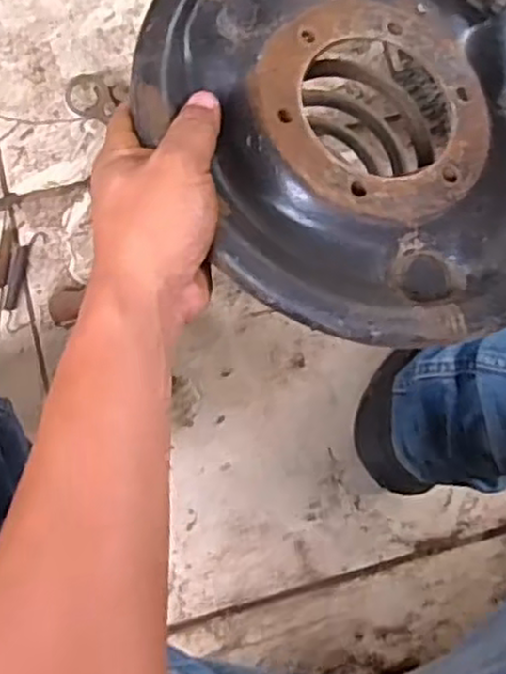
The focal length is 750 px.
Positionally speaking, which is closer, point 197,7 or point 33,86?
point 197,7

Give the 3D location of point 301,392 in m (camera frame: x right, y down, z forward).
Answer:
(0.044, 0.047, 0.718)

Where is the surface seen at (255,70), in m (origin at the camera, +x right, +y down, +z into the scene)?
(0.001, -0.150, 0.402)

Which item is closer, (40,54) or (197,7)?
(197,7)

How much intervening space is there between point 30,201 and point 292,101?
0.38 m

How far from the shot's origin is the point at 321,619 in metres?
0.72

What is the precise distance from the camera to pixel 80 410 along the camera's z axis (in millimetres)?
307

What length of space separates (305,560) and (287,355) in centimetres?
18.0

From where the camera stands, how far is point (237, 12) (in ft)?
1.29

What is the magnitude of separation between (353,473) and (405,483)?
0.05 m

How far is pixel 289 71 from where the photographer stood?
405 mm

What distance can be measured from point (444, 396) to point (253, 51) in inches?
12.45

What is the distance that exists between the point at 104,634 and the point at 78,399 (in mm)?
85

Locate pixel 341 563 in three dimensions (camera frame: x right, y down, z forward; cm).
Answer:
(7.7, 19.6, 71.9)

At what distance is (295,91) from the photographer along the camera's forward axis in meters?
0.40

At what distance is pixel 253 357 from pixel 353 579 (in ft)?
0.70

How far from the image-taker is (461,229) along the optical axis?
423 mm

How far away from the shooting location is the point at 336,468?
0.72 m

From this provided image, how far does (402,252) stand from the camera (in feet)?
1.34

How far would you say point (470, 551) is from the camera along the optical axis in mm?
722
